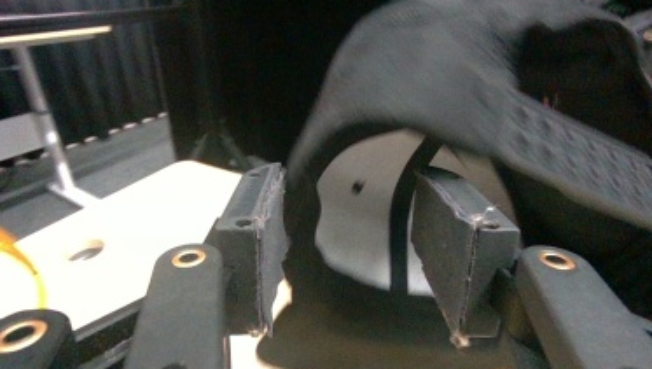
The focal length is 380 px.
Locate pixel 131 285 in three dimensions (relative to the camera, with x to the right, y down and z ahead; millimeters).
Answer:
(-212, 111, 407)

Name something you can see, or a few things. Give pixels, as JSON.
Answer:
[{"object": "thin strap", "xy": [399, 228]}]

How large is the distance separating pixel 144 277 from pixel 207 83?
114.7 cm

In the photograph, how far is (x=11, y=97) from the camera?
1.701 metres

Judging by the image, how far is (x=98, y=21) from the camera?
104.6 centimetres

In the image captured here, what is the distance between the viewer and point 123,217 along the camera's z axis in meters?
0.517

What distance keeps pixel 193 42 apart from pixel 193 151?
17.82 inches

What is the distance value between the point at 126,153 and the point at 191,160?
76.2 centimetres

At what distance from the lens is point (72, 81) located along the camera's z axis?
1.986m

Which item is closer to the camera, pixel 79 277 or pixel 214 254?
pixel 214 254

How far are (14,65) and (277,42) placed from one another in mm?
1213

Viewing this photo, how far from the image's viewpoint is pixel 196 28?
4.301 feet

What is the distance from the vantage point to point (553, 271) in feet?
0.217

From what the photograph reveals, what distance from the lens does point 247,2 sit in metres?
1.387

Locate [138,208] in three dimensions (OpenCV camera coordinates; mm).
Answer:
(-270, 35, 538)

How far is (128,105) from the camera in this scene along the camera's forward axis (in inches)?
90.23

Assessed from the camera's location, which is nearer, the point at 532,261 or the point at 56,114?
the point at 532,261

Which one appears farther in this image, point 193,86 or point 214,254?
point 193,86
